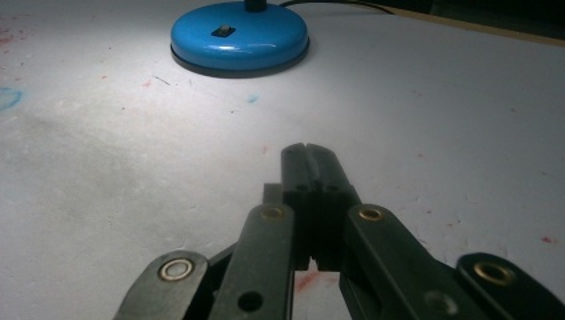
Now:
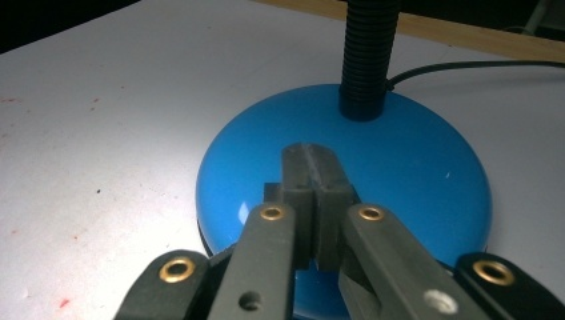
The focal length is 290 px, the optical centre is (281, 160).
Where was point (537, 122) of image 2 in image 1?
[349, 26]
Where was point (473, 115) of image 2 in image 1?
[320, 24]
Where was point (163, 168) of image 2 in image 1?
[147, 41]
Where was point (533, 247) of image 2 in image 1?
[326, 57]
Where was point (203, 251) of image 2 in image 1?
[174, 62]
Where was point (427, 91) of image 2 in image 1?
[300, 16]
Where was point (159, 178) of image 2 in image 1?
[146, 44]
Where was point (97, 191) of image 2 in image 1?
[109, 48]
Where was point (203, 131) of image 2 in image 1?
[170, 29]
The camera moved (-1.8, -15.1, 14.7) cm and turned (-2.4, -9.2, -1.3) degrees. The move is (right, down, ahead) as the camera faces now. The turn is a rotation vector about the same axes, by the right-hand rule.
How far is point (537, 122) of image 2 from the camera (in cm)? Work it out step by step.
Same point in image 1: (349, 26)
Lens distortion: small
Corrected for the turn = (349, 26) rotated by (2.4, 9.2, 1.3) degrees = (406, 5)
Shift in x = 406 - 537 = -131 px
Pixels from centre = 406 - 281 = 125 px
Depth = (focal length × move right - pixels from centre × move ahead) / shift = (290 × (-1.8) - 125 × 14.7) / (-131) = (-522 - 1837.5) / (-131) = -2359.5 / (-131) = 18.0 cm
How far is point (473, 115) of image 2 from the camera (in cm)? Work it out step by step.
Same point in image 1: (320, 24)
Lens distortion: small
Corrected for the turn = (320, 24) rotated by (2.4, 9.2, 1.3) degrees = (374, 5)
Shift in y = 5 - 115 = -110 px
Pixels from centre = 5 - 160 = -155 px
Depth = (focal length × move down - pixels from centre × move ahead) / shift = (290 × (-15.1) - (-155) × 14.7) / (-110) = (-4379 - (-2278.5)) / (-110) = -2100.5 / (-110) = 19.1 cm
